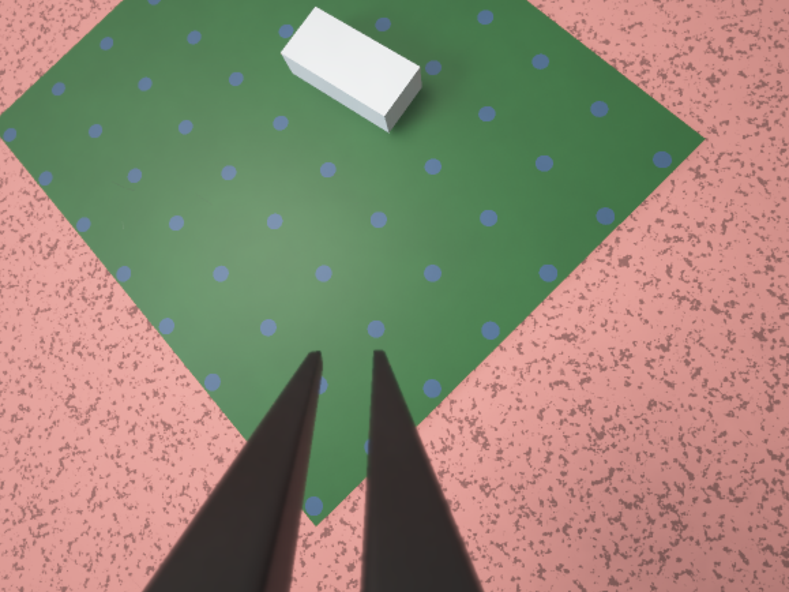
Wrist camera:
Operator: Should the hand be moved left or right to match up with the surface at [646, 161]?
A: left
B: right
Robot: B
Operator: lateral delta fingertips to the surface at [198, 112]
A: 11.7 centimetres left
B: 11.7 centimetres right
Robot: A
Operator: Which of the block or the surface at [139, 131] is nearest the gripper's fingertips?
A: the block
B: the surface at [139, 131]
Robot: A
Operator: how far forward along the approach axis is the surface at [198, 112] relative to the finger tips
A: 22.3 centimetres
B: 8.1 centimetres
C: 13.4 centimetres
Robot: A
